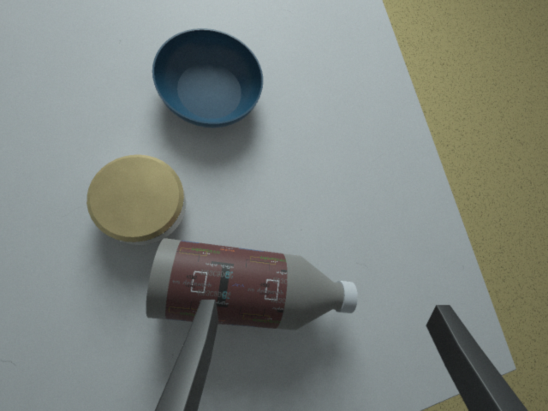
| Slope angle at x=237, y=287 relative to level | 1 deg |
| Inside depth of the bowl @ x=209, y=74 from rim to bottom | 3 cm |
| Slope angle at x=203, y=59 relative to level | 29 deg |
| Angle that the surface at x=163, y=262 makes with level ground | 21 deg |
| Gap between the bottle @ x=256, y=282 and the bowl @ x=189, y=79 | 12 cm |
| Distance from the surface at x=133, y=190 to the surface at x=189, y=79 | 16 cm |
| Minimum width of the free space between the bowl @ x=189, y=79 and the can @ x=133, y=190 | 5 cm |
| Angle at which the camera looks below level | 72 deg |
